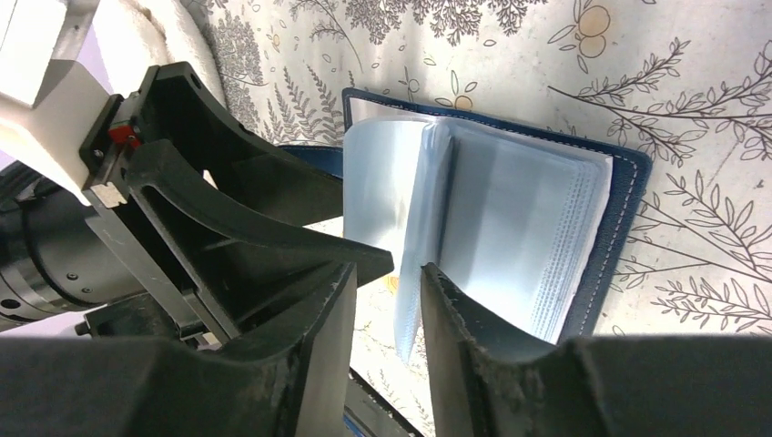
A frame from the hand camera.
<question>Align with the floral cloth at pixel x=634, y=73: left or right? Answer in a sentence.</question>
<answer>In the photo, the floral cloth at pixel x=634, y=73 is found to the right of the gripper.</answer>
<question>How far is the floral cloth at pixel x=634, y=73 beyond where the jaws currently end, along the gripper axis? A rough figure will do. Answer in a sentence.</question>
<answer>The forward distance from the fingertips along the tool axis to the floral cloth at pixel x=634, y=73 is 0.04 metres.</answer>
